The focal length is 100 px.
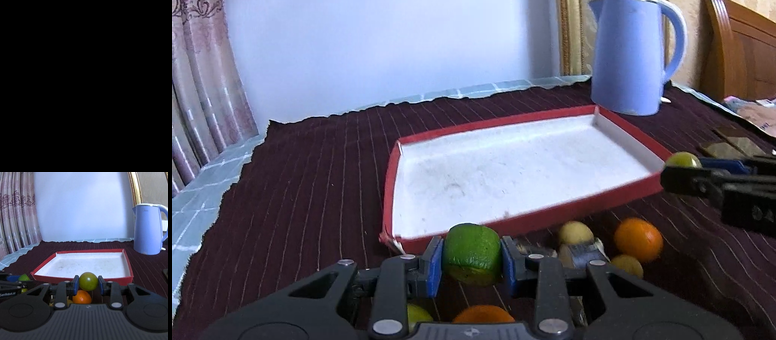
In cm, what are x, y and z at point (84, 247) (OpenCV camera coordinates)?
(0.4, -5.3, 58.0)

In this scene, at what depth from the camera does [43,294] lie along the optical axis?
6.9 cm

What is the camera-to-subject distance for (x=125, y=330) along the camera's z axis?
3.4 cm

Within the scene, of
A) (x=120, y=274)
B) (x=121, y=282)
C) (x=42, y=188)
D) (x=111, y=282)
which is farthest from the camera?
(x=42, y=188)

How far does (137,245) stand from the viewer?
41.9 cm

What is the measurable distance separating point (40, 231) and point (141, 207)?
1.32 meters

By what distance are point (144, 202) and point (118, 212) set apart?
0.28 metres

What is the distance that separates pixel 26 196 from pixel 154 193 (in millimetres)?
1520

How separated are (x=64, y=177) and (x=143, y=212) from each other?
998 mm

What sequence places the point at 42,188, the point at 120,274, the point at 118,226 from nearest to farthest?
the point at 120,274 → the point at 118,226 → the point at 42,188

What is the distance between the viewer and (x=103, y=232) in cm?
93.7

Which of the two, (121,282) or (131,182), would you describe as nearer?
(121,282)

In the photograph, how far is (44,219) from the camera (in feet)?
3.87

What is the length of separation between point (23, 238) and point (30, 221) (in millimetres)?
303

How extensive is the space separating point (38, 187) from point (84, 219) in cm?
87.4

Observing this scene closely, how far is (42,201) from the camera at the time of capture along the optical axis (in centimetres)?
106.5

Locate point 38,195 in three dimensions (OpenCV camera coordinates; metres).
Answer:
(-0.661, -0.848, 1.056)

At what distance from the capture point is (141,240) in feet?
1.27

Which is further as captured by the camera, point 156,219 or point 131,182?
point 131,182

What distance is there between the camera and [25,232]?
1.11 meters

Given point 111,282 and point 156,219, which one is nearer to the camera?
point 111,282

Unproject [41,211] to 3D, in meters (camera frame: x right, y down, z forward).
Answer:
(-0.598, -0.610, 1.142)

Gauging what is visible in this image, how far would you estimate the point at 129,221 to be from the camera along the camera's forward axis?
77.7 cm
